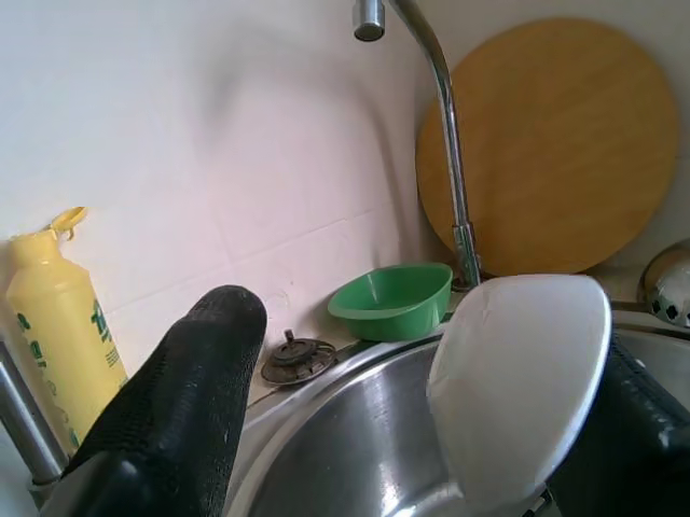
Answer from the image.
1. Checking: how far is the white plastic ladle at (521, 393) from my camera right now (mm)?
66
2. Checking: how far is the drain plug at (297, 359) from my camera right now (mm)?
410
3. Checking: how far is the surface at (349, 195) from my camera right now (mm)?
512
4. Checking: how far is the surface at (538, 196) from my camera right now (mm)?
485
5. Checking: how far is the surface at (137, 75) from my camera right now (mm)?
350
